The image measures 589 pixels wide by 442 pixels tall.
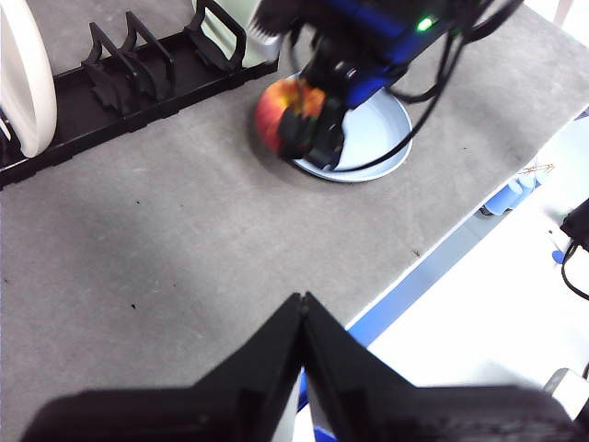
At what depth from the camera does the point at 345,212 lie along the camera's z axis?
0.51 meters

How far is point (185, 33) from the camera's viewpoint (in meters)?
0.59

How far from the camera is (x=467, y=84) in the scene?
26.29 inches

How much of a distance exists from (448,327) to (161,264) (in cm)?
32.2

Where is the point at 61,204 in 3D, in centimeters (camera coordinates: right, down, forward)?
(-26.0, -1.8, 45.4)

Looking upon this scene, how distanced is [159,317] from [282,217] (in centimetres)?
17.3

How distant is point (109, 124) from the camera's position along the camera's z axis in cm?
49.1

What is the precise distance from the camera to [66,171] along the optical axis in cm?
47.5

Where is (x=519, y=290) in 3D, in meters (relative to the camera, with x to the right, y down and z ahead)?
(0.262, 0.083, 0.506)

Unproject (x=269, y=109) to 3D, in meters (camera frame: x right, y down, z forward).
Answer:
(-0.037, -0.128, 0.476)

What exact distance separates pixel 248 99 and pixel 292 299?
497 millimetres

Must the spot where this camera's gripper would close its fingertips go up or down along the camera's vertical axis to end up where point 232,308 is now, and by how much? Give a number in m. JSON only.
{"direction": "down", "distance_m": 0.063}

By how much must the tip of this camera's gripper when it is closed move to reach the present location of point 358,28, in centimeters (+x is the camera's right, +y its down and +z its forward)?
(4.6, -18.1, 20.3)

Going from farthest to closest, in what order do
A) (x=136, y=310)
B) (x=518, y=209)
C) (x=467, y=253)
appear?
(x=518, y=209) > (x=467, y=253) > (x=136, y=310)

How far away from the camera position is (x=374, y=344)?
0.45 metres

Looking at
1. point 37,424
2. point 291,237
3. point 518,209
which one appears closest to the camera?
point 37,424

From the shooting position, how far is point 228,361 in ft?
0.29

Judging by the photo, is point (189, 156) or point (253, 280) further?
point (189, 156)

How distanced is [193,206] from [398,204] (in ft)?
0.83

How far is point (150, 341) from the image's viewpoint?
400 mm

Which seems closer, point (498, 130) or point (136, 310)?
point (136, 310)

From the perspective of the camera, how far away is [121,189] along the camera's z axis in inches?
18.72

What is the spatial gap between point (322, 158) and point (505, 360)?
0.30 meters

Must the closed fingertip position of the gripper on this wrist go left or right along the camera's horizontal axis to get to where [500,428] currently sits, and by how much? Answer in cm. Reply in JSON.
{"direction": "right", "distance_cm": 2.4}

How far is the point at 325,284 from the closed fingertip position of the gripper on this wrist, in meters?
0.33

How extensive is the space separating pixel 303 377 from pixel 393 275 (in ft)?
1.20
